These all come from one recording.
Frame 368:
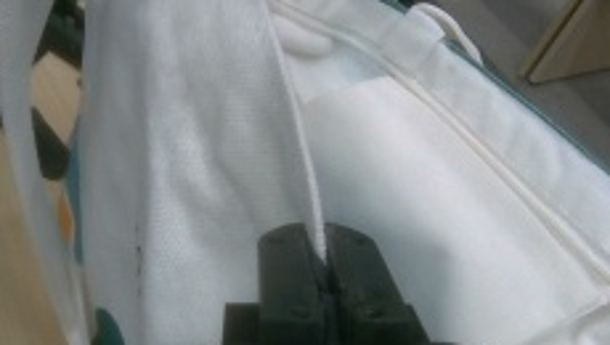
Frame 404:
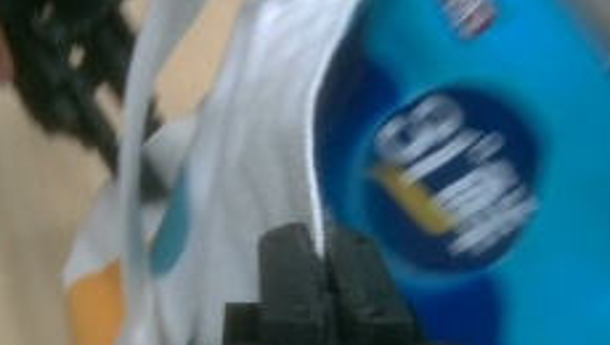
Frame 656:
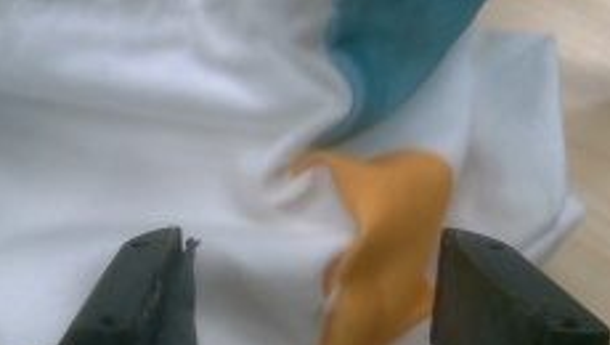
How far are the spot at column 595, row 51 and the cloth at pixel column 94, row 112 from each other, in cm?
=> ~19.2 cm.
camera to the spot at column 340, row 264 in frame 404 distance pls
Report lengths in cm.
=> ~9.2 cm.
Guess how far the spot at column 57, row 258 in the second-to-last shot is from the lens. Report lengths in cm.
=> ~35.1 cm.
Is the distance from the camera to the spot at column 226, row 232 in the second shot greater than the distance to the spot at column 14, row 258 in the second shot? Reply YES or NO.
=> NO.
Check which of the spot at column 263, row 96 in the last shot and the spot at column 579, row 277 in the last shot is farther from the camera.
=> The spot at column 579, row 277 in the last shot.
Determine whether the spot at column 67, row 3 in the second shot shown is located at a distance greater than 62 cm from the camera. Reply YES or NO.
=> NO.
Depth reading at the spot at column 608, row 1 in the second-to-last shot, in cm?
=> ~210.3 cm.
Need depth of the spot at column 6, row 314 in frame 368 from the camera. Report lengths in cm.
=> ~34.5 cm.
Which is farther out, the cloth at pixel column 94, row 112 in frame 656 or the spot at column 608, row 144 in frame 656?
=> The spot at column 608, row 144 in frame 656.
